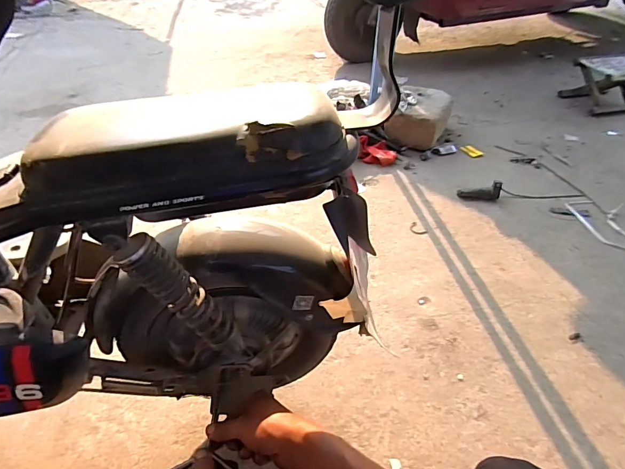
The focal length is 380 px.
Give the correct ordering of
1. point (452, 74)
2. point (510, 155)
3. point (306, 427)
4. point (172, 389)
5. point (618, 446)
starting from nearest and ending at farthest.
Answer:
point (306, 427)
point (172, 389)
point (618, 446)
point (510, 155)
point (452, 74)

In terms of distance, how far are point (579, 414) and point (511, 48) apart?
1.868 metres

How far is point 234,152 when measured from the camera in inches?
14.53

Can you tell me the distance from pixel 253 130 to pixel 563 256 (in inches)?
38.86

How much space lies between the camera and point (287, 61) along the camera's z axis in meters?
2.043

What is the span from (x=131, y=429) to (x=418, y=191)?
100.2 cm

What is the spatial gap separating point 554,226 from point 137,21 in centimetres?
261.3

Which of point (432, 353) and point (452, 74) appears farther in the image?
point (452, 74)

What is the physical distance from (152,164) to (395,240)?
859 millimetres

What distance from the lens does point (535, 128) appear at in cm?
141.5

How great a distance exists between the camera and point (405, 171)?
134.0 centimetres

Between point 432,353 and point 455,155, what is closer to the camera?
point 432,353

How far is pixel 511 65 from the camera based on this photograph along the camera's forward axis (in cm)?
182.7

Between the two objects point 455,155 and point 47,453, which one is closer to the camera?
point 47,453

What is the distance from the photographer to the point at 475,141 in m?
1.425

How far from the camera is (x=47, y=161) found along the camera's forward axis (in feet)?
1.142

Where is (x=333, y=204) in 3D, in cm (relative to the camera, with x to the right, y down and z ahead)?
(2.3, -3.3, 42.8)

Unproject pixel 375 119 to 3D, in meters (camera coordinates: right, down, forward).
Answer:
(0.071, -0.129, 0.428)

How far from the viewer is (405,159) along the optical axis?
4.544ft

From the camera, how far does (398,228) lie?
1142 millimetres

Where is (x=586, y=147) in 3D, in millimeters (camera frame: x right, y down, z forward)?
(929, -293, 1287)

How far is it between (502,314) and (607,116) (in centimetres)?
100.4

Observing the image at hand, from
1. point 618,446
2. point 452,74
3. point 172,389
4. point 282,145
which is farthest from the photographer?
point 452,74
